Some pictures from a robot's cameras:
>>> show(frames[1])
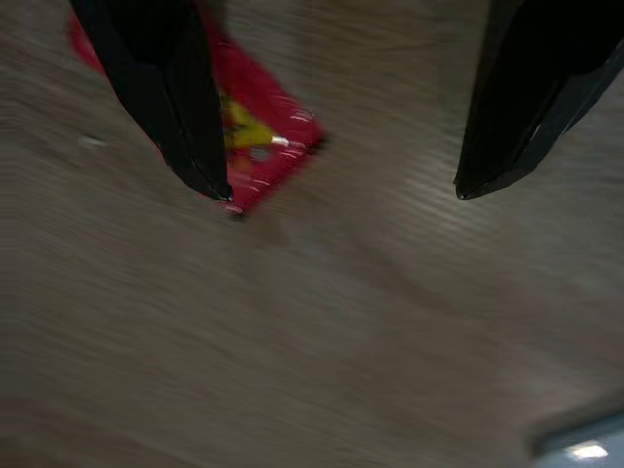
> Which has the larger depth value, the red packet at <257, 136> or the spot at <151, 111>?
red packet at <257, 136>
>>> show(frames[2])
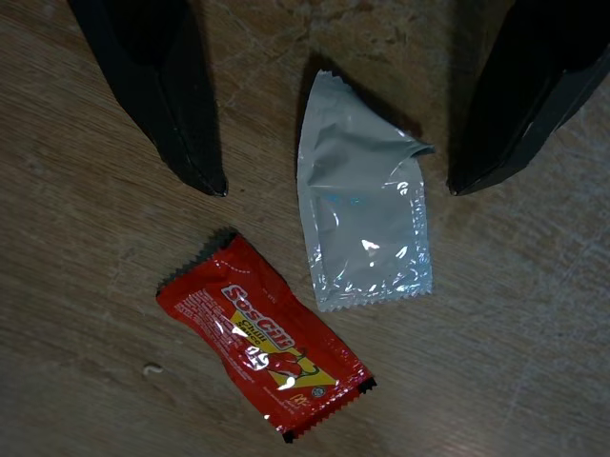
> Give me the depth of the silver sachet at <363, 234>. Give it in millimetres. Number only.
108
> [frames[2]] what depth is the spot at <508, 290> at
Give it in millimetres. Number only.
125
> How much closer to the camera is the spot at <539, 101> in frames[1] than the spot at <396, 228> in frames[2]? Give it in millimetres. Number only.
37
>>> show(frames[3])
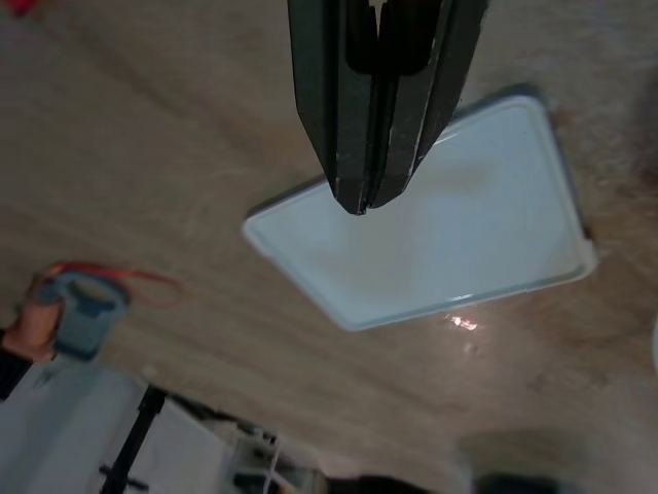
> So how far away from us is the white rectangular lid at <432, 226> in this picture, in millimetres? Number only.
259
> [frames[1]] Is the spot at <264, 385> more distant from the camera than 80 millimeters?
Yes
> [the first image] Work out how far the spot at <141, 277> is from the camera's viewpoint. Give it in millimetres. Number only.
153
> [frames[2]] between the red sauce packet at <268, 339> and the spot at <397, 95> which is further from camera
red sauce packet at <268, 339>
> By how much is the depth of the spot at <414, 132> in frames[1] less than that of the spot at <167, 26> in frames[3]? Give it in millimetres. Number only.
87
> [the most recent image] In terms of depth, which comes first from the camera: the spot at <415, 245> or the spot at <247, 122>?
spot at <247, 122>
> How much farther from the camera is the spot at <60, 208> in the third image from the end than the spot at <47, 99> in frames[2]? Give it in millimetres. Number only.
44
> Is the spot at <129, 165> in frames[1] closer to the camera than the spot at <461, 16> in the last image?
No
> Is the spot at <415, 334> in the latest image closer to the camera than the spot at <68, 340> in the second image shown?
No
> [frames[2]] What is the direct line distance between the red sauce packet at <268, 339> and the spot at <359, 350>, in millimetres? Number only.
35
